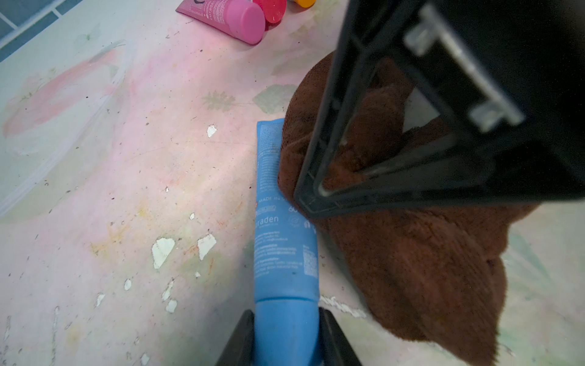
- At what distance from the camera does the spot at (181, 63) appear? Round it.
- 22 cm
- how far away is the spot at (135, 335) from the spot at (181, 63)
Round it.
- 23 cm
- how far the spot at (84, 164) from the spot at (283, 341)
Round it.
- 24 cm
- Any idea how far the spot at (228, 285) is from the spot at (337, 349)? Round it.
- 8 cm
